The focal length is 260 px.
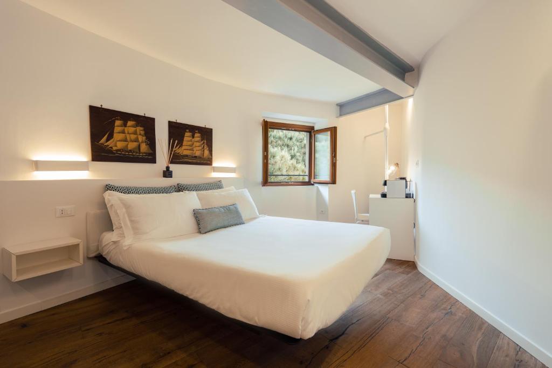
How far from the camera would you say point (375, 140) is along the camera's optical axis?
558 centimetres

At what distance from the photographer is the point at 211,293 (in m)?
1.62

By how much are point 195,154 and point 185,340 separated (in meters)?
2.41

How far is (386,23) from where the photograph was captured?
246cm

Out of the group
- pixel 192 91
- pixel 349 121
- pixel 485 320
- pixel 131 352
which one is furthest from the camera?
pixel 349 121

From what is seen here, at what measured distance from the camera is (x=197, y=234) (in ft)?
8.41

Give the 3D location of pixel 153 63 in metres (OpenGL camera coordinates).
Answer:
(-1.48, 1.46, -3.16)

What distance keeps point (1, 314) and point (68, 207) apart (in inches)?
36.4

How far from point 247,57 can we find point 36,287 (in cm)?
311

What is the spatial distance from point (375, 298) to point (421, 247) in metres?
1.26

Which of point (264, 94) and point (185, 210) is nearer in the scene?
point (185, 210)

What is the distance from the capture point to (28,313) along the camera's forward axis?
220cm

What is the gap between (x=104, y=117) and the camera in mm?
2734

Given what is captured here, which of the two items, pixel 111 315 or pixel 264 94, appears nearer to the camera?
pixel 111 315

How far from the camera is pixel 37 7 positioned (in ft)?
7.38

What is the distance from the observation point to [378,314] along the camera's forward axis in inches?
87.7

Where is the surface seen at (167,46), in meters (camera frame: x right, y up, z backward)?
(-1.21, 1.53, -2.90)

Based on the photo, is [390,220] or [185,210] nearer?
[185,210]

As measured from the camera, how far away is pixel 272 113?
4.79 metres

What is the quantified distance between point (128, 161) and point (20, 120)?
94cm

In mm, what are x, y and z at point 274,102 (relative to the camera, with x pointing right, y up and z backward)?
(-34, 1482, -4715)

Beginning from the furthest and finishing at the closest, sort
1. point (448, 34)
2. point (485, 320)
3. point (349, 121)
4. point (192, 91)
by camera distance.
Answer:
point (349, 121), point (192, 91), point (448, 34), point (485, 320)

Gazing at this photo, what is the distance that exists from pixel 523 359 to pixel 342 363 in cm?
119
